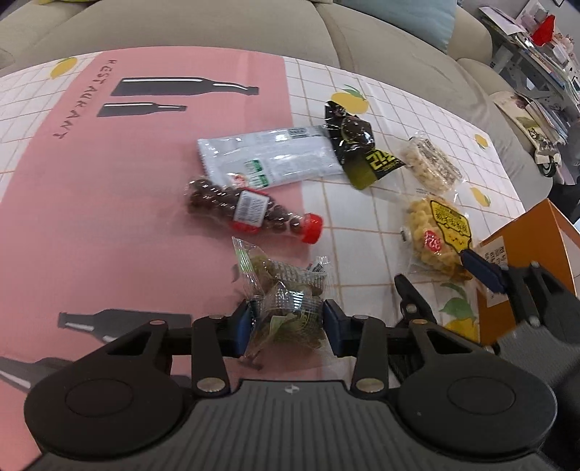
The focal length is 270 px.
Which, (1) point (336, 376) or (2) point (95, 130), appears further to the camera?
(2) point (95, 130)

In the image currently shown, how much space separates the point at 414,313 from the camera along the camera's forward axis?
0.543ft

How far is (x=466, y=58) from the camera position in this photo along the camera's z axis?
86.1 cm

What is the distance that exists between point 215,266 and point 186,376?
7.7 centimetres

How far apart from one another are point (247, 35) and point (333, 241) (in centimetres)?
40.1

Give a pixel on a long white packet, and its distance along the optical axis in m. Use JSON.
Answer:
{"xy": [267, 159], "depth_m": 0.222}

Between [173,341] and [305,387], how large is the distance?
0.052m

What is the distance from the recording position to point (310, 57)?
0.386 metres

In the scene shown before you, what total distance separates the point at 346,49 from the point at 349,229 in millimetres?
467

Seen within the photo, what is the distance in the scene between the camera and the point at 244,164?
0.215 metres

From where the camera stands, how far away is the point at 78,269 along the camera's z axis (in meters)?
0.148

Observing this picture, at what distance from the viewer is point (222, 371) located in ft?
0.219

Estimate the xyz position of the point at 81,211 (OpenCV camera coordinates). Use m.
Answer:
(-0.165, -0.024, 0.165)

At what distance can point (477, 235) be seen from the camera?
28.3 cm

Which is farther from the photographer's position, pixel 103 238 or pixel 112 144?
pixel 112 144

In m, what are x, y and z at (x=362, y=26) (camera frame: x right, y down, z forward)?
(0.191, -0.580, 0.539)

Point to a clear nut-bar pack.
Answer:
(431, 166)

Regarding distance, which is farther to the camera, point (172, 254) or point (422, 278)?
point (422, 278)

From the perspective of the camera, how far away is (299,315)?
13.6cm
